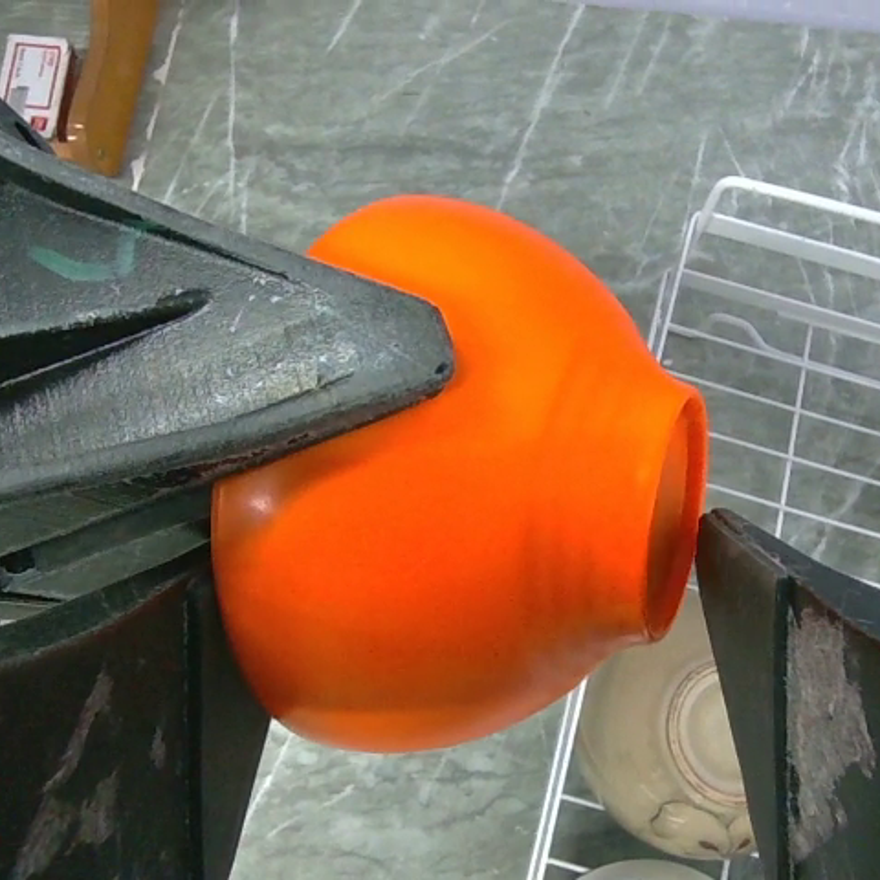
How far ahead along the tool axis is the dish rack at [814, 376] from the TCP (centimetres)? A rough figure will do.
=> Around 22 centimetres to go.
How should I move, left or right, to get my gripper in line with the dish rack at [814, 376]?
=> Right for the dish rack at [814, 376].
